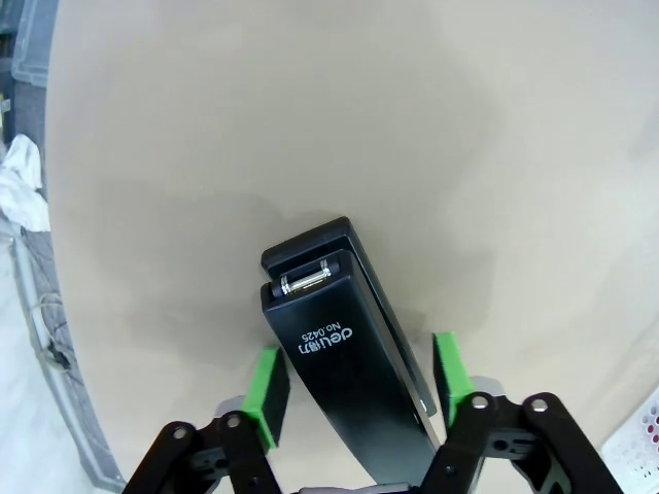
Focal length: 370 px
Operator: The small black stapler at (345, 372) — depth?
(A) 4 inches (B) 6 inches
Robot: (A)
Operator: Camera-to-point (349, 230) range?
(A) 5 inches (B) 3 inches
Robot: (A)
Operator: Measure the straight-line distance from point (354, 447) to point (349, 230).
(A) 3 inches (B) 2 inches
Robot: (A)
Operator: Please tell me the depth of point (236, 325) as seen from the camera.
(A) 6 inches (B) 11 inches
Robot: (A)
Operator: point (530, 16) further than 1.4 inches from cam
(A) Yes (B) No
Robot: (A)
